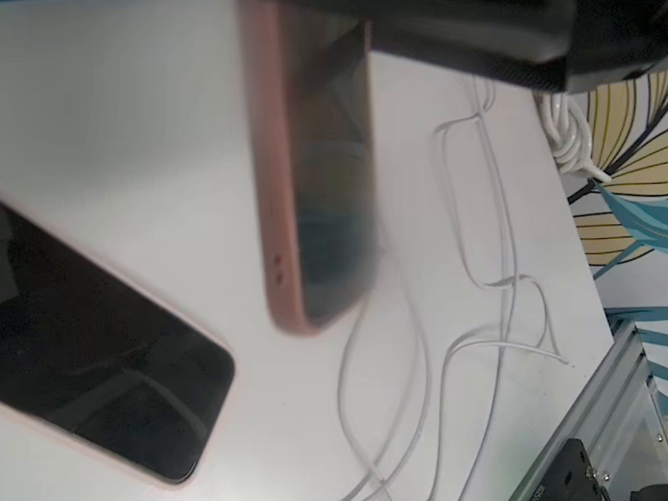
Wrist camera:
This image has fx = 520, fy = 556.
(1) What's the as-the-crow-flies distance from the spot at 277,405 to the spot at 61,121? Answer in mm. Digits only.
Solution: 183
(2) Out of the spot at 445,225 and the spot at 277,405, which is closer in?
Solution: spot at 277,405
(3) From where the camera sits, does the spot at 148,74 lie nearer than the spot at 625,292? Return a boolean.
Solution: true
